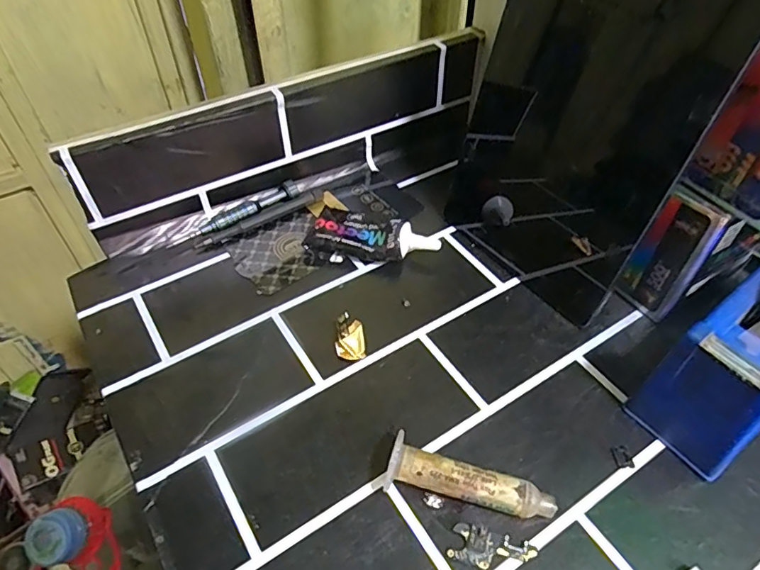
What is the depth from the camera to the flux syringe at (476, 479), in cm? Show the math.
Edges: (391, 450), (553, 516)
Real size across the line of sight ≈ 9.3 cm
Size in pixels = √((553 − 391)² + (516 − 450)²) = 175 px
Focal length ≈ 520 px
Depth = focal length × real size / size in pixels = 520 × 9.3 / 175 = 27.6 cm
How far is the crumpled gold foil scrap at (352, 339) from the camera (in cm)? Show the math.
Edges: (348, 312), (349, 361)
Real size across the line of sight ≈ 3.3 cm
Size in pixels = √((349 − 348)² + (361 − 312)²) = 49 px
Depth = focal length × real size / size in pixels = 520 × 3.3 / 49 = 35.0 cm
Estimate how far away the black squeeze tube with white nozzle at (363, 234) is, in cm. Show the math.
Edges: (309, 228), (440, 249)
Real size across the line of sight ≈ 10.2 cm
Size in pixels = √((440 − 309)² + (249 − 228)²) = 133 px
Depth = focal length × real size / size in pixels = 520 × 10.2 / 133 = 39.9 cm
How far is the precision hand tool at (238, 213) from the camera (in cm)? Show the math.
Edges: (189, 236), (298, 187)
Real size across the line of sight ≈ 9.6 cm
Size in pixels = √((298 − 189)² + (236 − 187)²) = 120 px
Depth = focal length × real size / size in pixels = 520 × 9.6 / 120 = 41.6 cm
